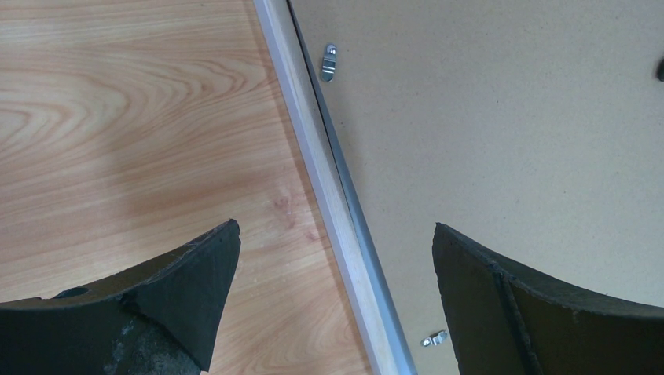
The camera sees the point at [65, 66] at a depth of 0.19 m.
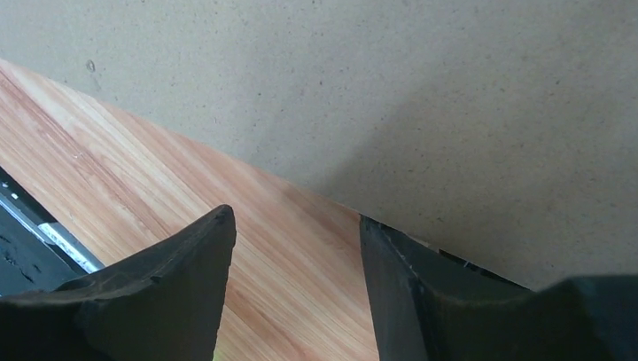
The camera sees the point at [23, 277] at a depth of 0.28 m.
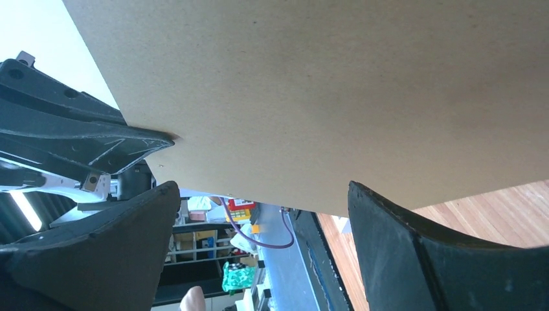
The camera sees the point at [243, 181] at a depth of 0.27 m.
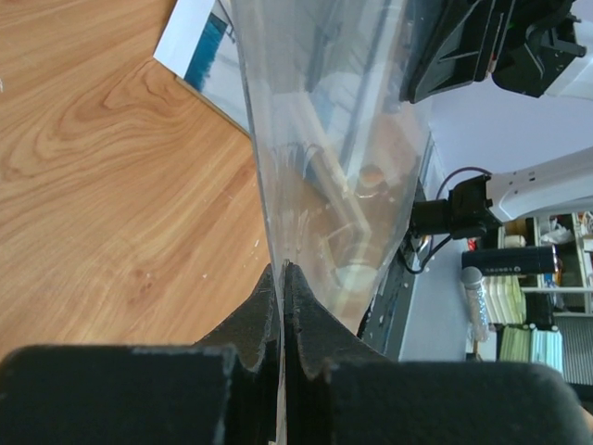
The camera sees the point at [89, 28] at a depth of 0.25 m.
